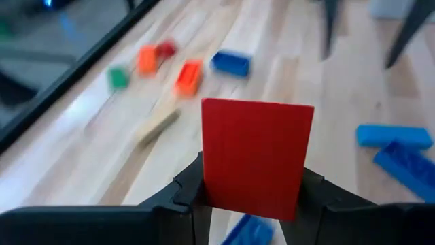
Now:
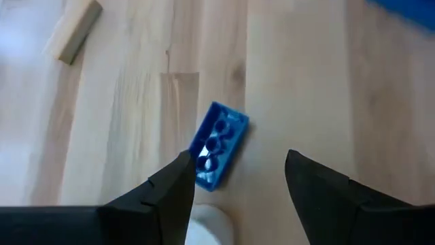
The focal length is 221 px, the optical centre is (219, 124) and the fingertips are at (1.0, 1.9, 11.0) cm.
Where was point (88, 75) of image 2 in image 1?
[153, 159]
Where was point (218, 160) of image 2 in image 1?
out of view
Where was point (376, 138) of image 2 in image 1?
out of view
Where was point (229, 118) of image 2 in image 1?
[258, 230]
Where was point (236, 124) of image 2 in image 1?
[263, 236]
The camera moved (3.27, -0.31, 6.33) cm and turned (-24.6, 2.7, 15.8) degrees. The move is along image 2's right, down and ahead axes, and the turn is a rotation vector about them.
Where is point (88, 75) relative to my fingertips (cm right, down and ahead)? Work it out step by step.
Same point in image 1: (153, 159)
Lens distortion: small
Without the rotation = (153, 159) rotated by (24.6, -2.7, -15.8) degrees = (140, 82)
Shift in x = 140 - 88 = 52 px
Pixels from centre = 140 - 219 = -79 px
Depth = (focal length * move right - pixels from centre * move ahead) / shift = (221 * 3.27 - (-79) * 6.33) / 52 = (722.67 - (-500.07)) / 52 = 1222.74 / 52 = 23.5 cm
Right of the camera ~ -14.1 cm
Down from the camera ~ -5.2 cm
From the fingertips = (right, down, depth) - fingertips = (-14.1, -5.2, 23.5) - (1.0, 1.9, 11.0) = (-15.1, -7.1, 12.5) cm
Between the fingers? no
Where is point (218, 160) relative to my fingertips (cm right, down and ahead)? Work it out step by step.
Same point in image 1: out of view, so can't triangulate
Depth ~ 16.9 cm
Right of the camera = (x - centre x) * depth / focal length = (218 - 219) * 16.9 / 221 = -0.1 cm
Down from the camera = (y - centre y) * depth / focal length = (160 - 124) * 16.9 / 221 = 2.8 cm
From the fingertips = (right, down, depth) - fingertips = (-0.1, 2.8, 16.9) - (1.0, 1.9, 11.0) = (-1.1, 0.9, 5.9) cm
Between the fingers? no
